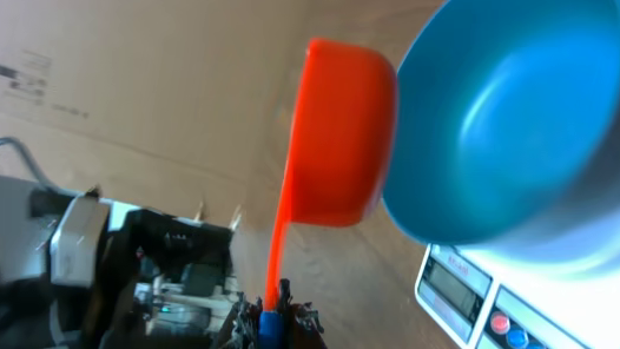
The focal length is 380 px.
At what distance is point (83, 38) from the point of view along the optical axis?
31.59 inches

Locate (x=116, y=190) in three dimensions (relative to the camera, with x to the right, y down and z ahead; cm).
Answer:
(-50.2, 4.1, 95.0)

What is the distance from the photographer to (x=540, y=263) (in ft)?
0.758

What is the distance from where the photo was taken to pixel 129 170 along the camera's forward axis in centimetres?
94.3

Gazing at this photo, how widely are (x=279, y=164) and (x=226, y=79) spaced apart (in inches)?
10.63

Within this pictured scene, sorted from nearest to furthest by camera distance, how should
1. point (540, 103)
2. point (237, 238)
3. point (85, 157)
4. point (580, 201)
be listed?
point (580, 201) < point (540, 103) < point (85, 157) < point (237, 238)

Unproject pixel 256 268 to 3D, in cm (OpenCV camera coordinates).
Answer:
(-11.7, 20.3, 81.8)

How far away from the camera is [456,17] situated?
0.877ft

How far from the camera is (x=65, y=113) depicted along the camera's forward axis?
84.6 cm

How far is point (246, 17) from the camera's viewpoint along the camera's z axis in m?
0.898

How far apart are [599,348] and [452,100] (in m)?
0.181

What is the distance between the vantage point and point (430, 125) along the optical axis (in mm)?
308

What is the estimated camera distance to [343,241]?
0.515m

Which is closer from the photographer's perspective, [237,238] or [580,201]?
[580,201]

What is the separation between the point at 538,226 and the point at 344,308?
320 millimetres

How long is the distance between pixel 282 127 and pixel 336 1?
292mm

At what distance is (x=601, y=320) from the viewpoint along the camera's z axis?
0.210 m

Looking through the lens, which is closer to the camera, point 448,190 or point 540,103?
point 540,103

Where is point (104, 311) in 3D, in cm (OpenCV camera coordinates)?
(-14.2, 9.5, 25.0)

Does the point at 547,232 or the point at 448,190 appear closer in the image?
the point at 547,232

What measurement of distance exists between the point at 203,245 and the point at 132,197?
2.465 ft

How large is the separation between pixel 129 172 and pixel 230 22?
17.68 inches

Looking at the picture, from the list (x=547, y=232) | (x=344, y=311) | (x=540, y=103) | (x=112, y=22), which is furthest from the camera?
(x=112, y=22)
